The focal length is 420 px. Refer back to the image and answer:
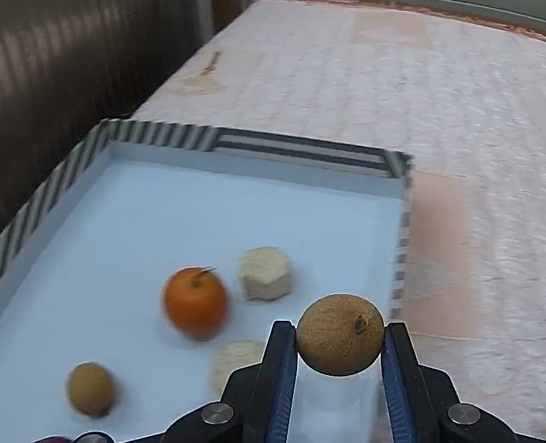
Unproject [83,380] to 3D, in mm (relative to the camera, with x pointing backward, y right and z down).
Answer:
(-164, -87, 69)

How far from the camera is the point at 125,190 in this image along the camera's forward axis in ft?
0.935

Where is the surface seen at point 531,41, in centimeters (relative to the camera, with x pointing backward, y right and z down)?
(-49.6, 37.3, -27.7)

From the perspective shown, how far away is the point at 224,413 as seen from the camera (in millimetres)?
79

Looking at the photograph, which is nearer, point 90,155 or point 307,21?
point 90,155

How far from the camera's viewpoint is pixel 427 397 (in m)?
0.081

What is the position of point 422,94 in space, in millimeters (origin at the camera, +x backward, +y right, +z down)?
(-367, 139, -123)

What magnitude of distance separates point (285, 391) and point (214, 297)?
0.324 feet

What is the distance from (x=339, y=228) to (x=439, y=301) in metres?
0.074

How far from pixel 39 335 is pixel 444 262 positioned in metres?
0.236

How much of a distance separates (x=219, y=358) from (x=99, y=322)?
0.079 m

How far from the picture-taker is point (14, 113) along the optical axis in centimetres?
37.6

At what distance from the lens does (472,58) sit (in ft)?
1.429

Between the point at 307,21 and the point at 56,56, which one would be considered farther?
the point at 307,21

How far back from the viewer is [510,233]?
236 mm

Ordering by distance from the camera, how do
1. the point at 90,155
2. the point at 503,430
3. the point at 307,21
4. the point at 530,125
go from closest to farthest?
the point at 503,430 → the point at 90,155 → the point at 530,125 → the point at 307,21

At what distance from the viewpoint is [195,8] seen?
2.284 feet

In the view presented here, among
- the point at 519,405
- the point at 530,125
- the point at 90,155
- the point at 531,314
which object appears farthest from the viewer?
the point at 530,125

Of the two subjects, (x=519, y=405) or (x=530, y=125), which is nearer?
(x=519, y=405)

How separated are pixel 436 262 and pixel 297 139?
11.3cm

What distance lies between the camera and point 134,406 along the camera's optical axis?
0.578ft

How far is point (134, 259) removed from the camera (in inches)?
9.46

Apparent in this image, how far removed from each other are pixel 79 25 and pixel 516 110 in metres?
0.505
